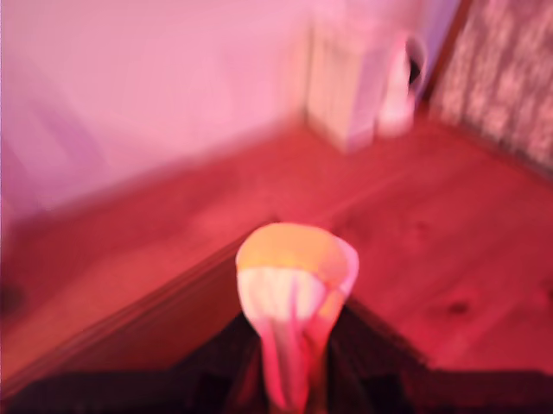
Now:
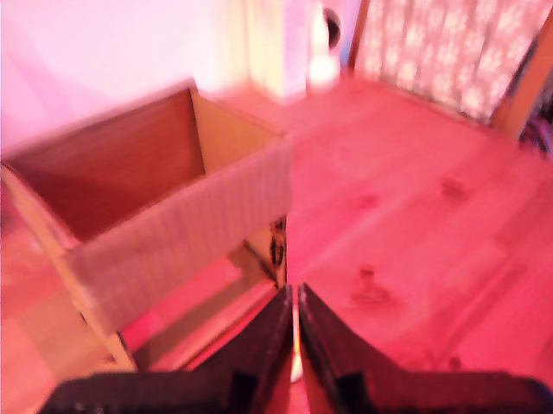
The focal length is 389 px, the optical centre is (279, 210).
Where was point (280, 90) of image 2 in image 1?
[343, 134]
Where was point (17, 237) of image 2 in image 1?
[41, 321]
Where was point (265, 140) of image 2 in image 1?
hidden
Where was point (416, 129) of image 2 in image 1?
[507, 202]
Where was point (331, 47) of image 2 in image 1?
[408, 87]
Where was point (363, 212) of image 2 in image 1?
[449, 327]
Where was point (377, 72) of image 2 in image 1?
[457, 114]
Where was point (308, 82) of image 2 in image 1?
[376, 124]
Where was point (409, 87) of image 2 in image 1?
[497, 139]
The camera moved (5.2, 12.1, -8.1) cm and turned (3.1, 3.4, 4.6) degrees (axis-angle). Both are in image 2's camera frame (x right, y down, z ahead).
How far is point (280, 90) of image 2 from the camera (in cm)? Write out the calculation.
In image 1: (343, 134)
Lens distortion: small
With the camera's turn undone = (343, 134) rotated by (-3.1, -3.4, -4.6) degrees = (314, 152)
Parallax in y = 152 − 90 = 62 px
Pixels from centre = 152 − 210 = -58 px
Depth = (focal length × move down − pixels from centre × move ahead) ÷ parallax = (389 × 12.1 − (-58) × (-8.1)) ÷ 62 = (4706.9 − 469.8) ÷ 62 = 4237.1 ÷ 62 = 68.3 cm
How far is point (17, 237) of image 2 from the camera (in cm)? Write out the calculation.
In image 1: (41, 321)
Lens distortion: small
With the camera's turn undone = (41, 321) rotated by (-3.1, -3.4, -4.6) degrees = (14, 370)
Parallax in y = 370 − 237 = 133 px
Pixels from centre = 370 − 210 = 160 px
Depth = (focal length × move down − pixels from centre × move ahead) ÷ parallax = (389 × 12.1 − 160 × (-8.1)) ÷ 133 = (4706.9 − (-1296)) ÷ 133 = 6002.9 ÷ 133 = 45.1 cm
